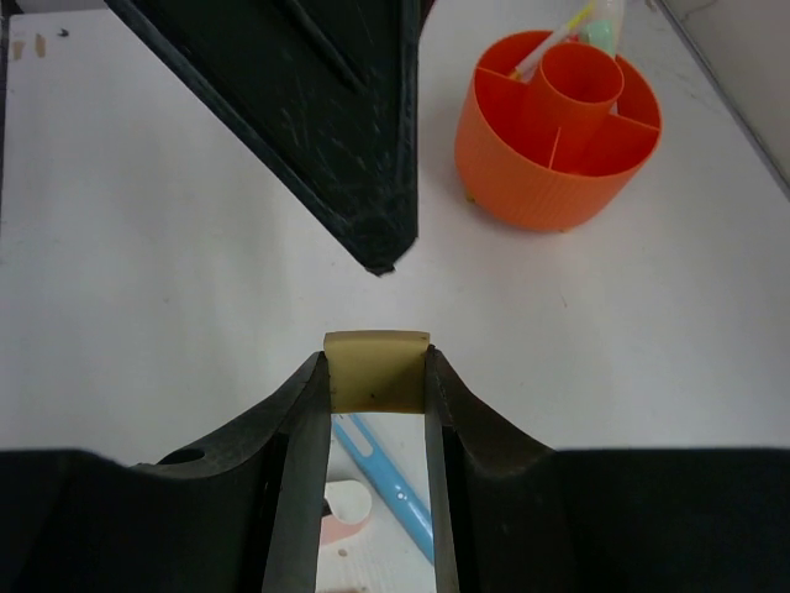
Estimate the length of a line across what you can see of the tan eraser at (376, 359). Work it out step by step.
True size ~ 2.5 cm
Endpoints: (376, 330), (376, 412)
Size in pixels = 412 - 330 = 82 px
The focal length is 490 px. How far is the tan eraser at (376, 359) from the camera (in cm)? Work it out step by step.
Depth = focal length * true size / size in pixels = 490 * 2.5 / 82 = 14.9 cm
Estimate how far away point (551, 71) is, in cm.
36.2
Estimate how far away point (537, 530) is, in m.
0.040
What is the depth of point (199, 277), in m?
0.376
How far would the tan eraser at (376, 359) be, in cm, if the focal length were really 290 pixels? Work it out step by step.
Depth = focal length * true size / size in pixels = 290 * 2.5 / 82 = 8.8 cm
